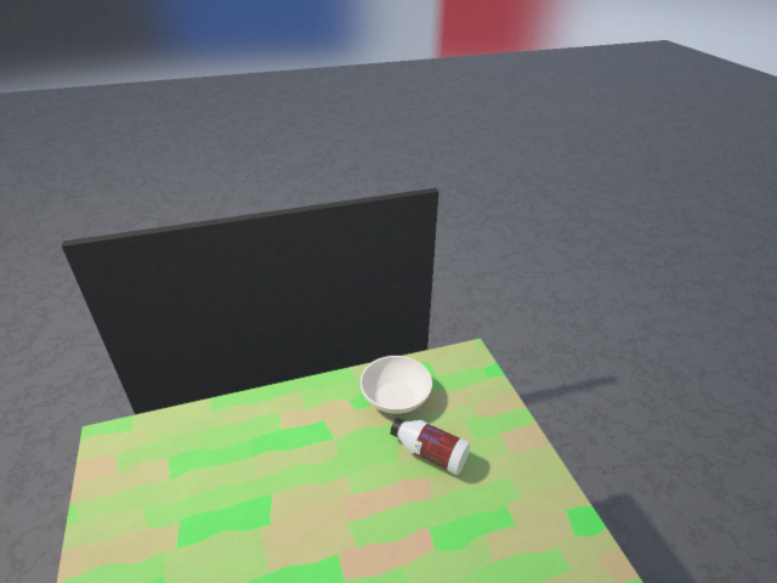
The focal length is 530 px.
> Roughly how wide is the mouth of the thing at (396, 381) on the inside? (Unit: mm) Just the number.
121
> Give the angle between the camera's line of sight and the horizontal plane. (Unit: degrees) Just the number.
38
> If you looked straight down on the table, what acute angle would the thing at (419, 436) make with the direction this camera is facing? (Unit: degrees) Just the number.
60
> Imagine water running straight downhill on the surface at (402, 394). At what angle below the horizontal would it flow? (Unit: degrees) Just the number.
0
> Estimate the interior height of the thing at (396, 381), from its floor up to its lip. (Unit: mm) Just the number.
38
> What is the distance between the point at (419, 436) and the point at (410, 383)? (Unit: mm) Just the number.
157
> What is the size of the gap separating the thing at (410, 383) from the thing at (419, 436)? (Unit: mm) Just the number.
12
